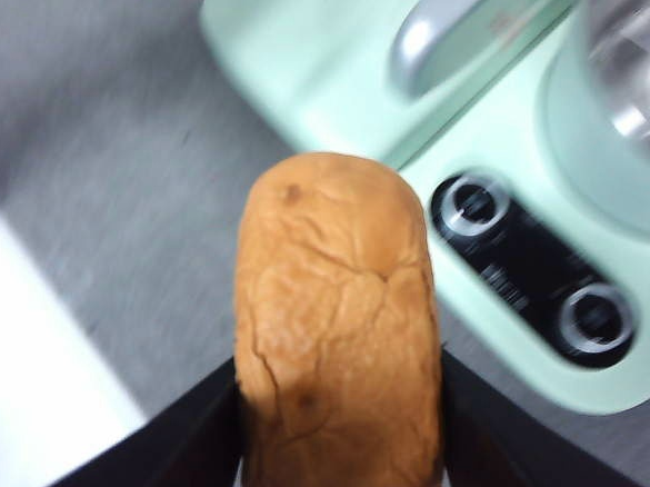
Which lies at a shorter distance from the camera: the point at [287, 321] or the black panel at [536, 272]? The point at [287, 321] is in front.
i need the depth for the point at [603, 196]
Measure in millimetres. The camera is 255 millimetres from the point at [603, 196].
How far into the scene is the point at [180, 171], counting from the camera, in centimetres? Looks like 40.0 centimetres.
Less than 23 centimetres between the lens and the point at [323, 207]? Yes
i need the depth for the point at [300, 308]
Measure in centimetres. Around 10.2 centimetres.
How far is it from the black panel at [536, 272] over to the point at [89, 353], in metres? Roughly 0.317 metres.
